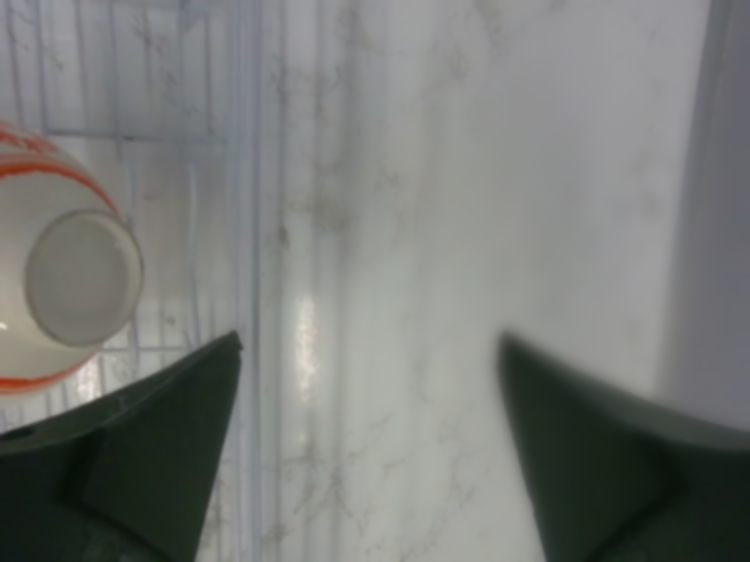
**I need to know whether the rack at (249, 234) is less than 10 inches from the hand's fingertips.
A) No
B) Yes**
B

